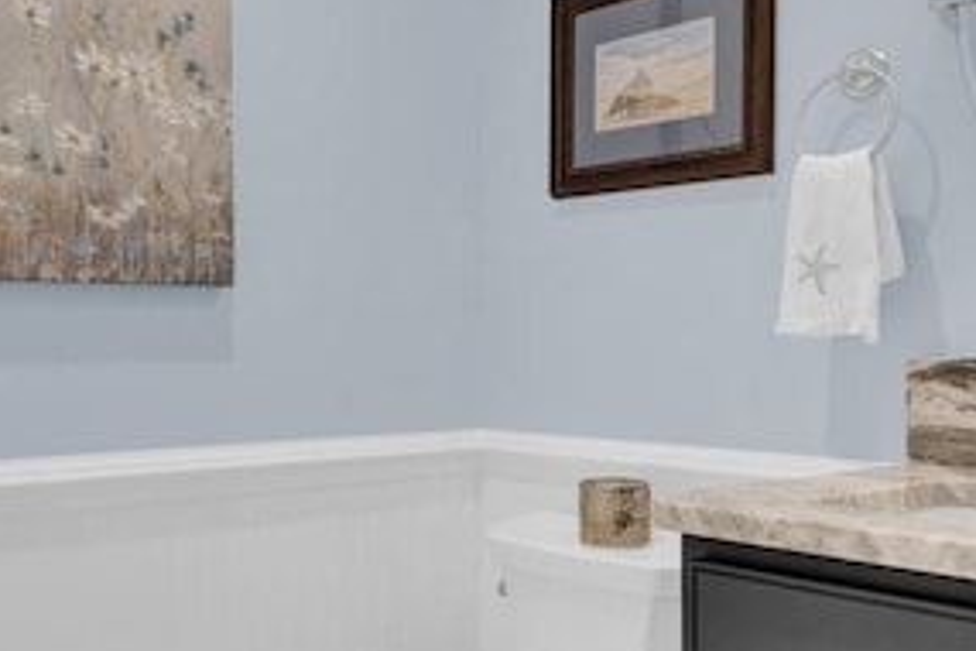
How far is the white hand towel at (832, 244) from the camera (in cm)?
165.6
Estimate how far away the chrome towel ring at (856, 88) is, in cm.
169.6
